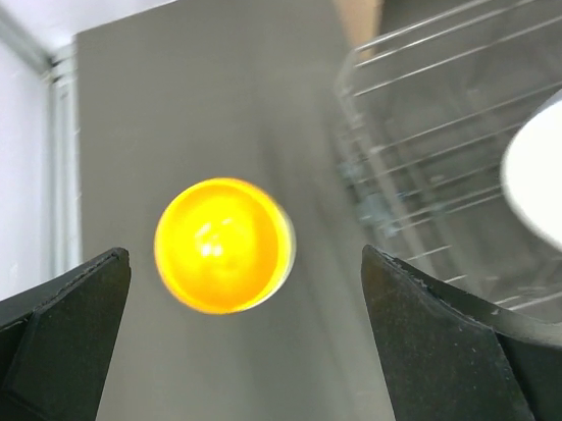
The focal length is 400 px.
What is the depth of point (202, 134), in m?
0.49
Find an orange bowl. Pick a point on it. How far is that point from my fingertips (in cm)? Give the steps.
Where the fingertips would meet: at (243, 254), depth ≈ 14.9 cm
Orange bowl: at (225, 235), depth ≈ 36.1 cm
Ahead = object depth − fingertip depth = 36.1 − 14.9 = 21.2 cm
Right of the fingertips ≈ -1.4 cm
Down from the fingertips ≈ 1.0 cm
Total distance = √(ahead² + right² + down²) = √(21.2² + (-1.4)² + 1.0²) = 21.3 cm
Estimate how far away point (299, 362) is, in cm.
38.4
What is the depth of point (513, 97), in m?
0.42
